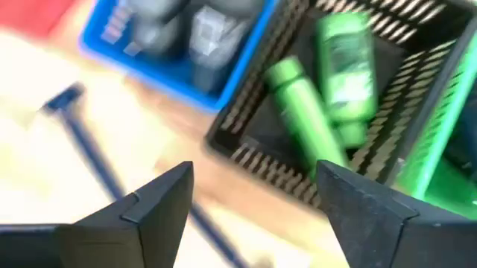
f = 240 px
Counting only the direction the gripper points, the basket at (253, 141) is ahead of the jaw tips by 4 inches.
